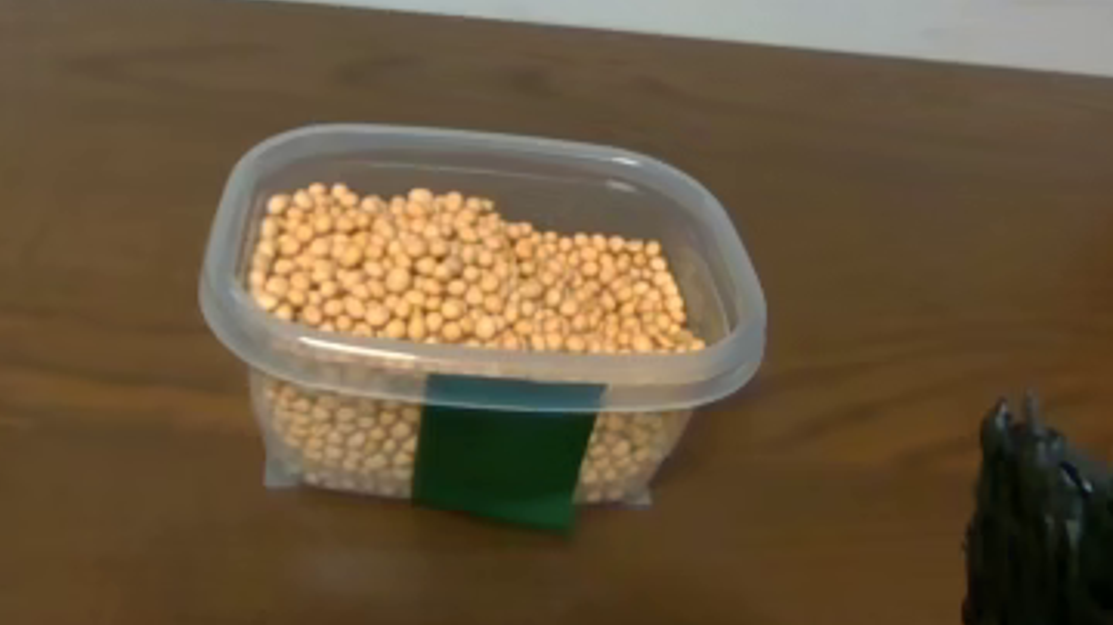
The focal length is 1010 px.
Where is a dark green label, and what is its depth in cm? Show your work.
Position in the image: (502, 456)
Endpoints: (423, 431), (581, 459)
Apparent size = √((581 − 423)² + (459 − 431)²) = 160 px
Actual size ≈ 4.4 cm
Distance from the camera = focal length × actual size ÷ apparent size = 1010 × 4.4 ÷ 160 = 27.8 cm
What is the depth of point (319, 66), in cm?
53.9
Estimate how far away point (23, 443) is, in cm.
30.2
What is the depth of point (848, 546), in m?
0.301
